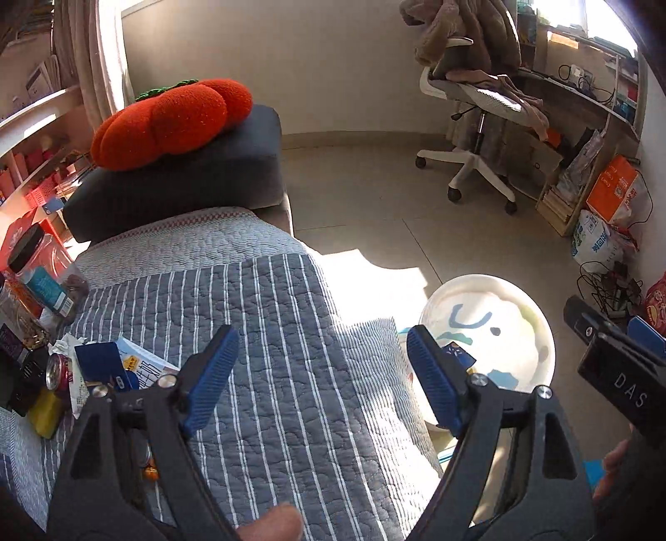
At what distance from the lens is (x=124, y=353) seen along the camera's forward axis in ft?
0.694

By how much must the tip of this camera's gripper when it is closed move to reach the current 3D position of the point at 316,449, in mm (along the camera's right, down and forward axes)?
(-4, 139, 61)

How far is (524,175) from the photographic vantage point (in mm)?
1259

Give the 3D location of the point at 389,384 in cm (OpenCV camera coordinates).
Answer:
(6.9, 12.5, 23.4)

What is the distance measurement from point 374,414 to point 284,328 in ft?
0.449

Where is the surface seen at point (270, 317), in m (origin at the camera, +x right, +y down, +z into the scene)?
(-0.060, 0.065, 0.292)

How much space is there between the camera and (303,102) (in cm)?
120.3

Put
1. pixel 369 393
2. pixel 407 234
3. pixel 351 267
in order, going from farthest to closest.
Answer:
pixel 407 234 > pixel 351 267 > pixel 369 393

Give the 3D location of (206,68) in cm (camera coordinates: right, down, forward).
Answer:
(-59.5, -99.6, 94.2)

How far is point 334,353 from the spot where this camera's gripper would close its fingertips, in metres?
0.144

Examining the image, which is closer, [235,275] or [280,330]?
[280,330]

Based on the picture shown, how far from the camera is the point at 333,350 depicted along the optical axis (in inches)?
10.34

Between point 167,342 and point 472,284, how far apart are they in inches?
15.47

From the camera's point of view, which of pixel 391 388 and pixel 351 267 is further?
pixel 351 267

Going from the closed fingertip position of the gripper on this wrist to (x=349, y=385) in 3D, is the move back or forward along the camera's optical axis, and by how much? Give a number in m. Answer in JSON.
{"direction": "forward", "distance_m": 0.105}

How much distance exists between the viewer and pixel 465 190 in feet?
3.455

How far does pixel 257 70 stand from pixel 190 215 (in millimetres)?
1087

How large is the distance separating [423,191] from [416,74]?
2.622 feet

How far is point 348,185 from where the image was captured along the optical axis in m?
1.044

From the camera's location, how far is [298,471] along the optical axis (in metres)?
0.176

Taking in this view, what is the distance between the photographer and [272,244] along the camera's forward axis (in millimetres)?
378

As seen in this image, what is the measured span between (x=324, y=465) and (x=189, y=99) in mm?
512

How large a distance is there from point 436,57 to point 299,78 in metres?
0.732

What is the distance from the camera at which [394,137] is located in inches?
54.84

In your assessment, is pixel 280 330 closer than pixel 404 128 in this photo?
Yes

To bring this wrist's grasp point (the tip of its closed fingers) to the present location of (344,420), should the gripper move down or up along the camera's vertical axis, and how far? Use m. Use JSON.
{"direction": "down", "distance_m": 0.117}

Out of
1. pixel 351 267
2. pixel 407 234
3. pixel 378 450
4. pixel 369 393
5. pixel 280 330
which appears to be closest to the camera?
pixel 378 450
